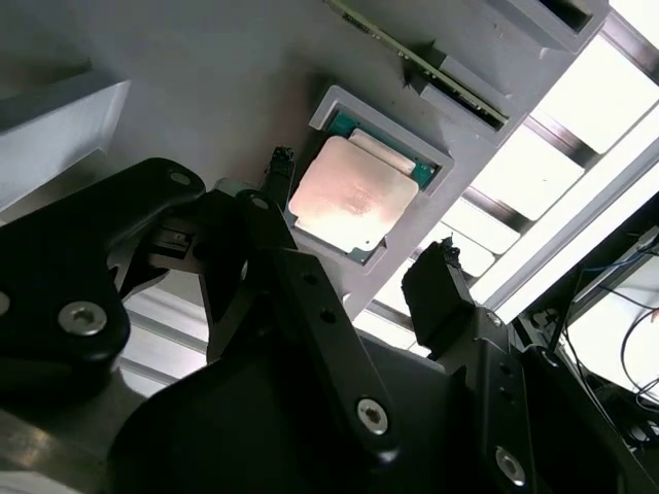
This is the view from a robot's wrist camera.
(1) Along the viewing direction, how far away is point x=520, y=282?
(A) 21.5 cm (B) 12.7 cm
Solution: (A)
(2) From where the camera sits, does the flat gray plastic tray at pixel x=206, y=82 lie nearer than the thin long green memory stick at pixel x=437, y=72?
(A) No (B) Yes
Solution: (A)
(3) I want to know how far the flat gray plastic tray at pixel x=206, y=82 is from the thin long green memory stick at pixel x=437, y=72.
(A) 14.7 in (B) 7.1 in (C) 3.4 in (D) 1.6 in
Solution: (C)
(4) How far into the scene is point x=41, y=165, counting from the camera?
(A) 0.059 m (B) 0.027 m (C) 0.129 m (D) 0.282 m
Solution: (C)
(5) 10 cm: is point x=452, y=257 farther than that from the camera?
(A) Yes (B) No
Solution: (A)
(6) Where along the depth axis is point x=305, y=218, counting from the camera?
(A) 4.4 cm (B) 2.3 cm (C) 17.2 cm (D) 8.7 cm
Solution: (C)
